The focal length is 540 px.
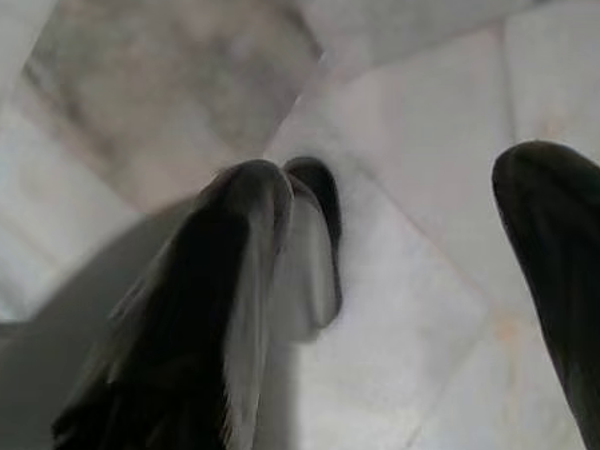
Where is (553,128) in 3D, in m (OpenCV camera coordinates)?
(0.289, -0.110, 0.592)

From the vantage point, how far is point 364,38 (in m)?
0.597

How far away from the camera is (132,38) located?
24.70 inches

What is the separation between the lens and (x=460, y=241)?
2.037 feet

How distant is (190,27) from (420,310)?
43.1 centimetres

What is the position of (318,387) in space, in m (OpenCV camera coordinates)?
(0.023, 0.197, 0.668)

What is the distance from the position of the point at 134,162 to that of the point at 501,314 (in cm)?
47.5

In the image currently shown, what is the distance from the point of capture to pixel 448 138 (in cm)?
60.5

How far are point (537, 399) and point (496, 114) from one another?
0.342m

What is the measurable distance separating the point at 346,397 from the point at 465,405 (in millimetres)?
143

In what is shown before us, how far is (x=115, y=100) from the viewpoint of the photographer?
64.3 cm

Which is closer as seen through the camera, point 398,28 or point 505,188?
point 505,188

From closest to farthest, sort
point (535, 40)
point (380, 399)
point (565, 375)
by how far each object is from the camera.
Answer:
point (565, 375) < point (535, 40) < point (380, 399)

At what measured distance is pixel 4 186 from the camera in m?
0.681

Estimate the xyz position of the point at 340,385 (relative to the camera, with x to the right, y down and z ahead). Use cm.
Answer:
(4.9, 19.3, 66.5)

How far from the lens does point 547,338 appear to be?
82mm

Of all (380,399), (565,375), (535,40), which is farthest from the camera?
(380,399)

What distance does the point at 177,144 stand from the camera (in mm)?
641

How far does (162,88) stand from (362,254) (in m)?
0.310

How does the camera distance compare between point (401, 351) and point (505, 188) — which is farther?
point (401, 351)

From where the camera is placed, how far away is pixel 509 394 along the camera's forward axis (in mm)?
644

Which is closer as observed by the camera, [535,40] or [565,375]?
[565,375]

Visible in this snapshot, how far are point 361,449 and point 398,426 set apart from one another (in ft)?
0.180
